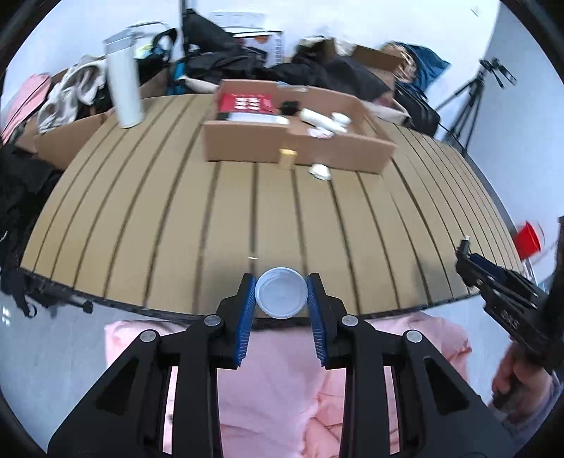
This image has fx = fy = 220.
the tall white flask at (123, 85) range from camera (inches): 11
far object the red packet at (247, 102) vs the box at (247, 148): red packet
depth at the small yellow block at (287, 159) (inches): 12
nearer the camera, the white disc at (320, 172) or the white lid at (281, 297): white lid
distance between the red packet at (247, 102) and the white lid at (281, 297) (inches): 15
